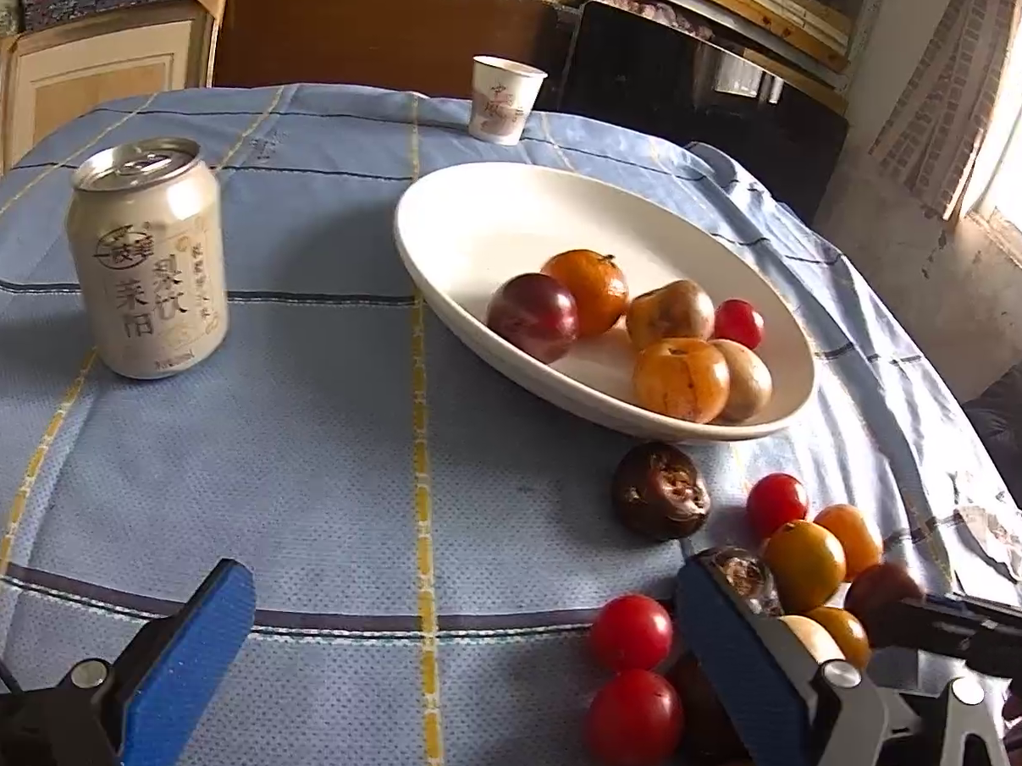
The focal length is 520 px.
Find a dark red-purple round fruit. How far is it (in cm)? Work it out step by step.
Location: (531, 311)
Edges: (499, 288), (576, 339)
Size in the image = √((576 - 499)² + (339 - 288)²) = 92 px
True size ≈ 3.9 cm
Depth = focal length × true size / size in the image = 520 × 3.9 / 92 = 22.0 cm
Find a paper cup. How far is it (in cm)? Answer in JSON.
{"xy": [503, 86], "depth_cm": 42.9}
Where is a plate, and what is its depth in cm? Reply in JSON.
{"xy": [483, 223], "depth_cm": 31.6}
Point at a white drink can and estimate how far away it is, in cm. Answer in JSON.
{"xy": [145, 231], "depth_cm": 14.7}
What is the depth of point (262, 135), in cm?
39.7
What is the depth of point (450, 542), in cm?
18.0
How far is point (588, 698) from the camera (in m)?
0.149
